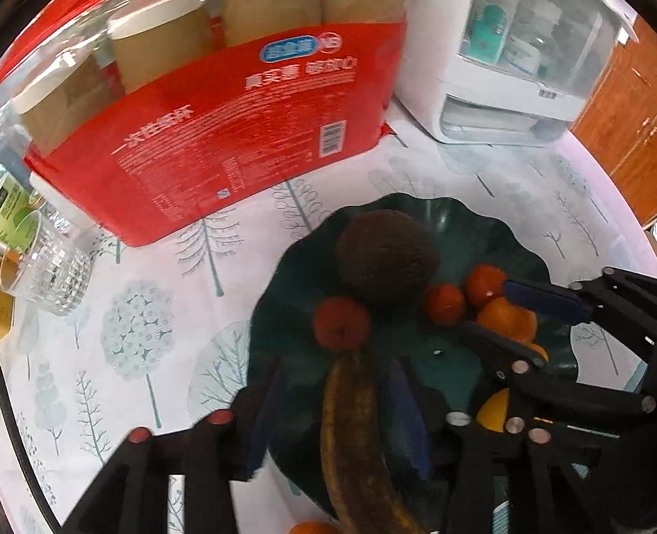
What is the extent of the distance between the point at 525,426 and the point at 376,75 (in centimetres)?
23.0

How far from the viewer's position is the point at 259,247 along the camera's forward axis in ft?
0.739

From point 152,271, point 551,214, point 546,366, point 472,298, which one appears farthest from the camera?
point 551,214

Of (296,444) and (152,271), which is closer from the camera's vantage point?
(296,444)

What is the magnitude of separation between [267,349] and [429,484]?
0.464ft

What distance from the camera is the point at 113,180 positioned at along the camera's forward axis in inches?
5.58

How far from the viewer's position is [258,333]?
0.557 feet

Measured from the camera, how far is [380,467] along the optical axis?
0.119 m

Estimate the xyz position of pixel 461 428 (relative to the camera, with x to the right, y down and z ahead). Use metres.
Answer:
(0.038, 0.046, 0.066)

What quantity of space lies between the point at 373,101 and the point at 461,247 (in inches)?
5.50

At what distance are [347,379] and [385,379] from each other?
1.41 inches

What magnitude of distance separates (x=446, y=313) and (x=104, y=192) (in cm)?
24.3

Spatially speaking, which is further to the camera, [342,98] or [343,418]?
[342,98]

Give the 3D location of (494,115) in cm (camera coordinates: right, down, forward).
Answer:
(18.3, -17.6, 24.8)

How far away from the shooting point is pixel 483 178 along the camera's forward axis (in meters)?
0.261

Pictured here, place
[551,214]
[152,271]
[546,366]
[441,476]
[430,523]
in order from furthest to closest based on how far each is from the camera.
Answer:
1. [551,214]
2. [152,271]
3. [430,523]
4. [546,366]
5. [441,476]

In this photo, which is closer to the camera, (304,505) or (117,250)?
(304,505)

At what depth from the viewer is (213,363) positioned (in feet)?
0.606

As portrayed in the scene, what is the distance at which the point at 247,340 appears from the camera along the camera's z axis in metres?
0.192

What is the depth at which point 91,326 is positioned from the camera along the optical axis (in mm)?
195

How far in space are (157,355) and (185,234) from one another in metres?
0.108

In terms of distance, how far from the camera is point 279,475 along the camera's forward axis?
0.150 m

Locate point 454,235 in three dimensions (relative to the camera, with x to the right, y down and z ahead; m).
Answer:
(0.099, -0.026, 0.210)
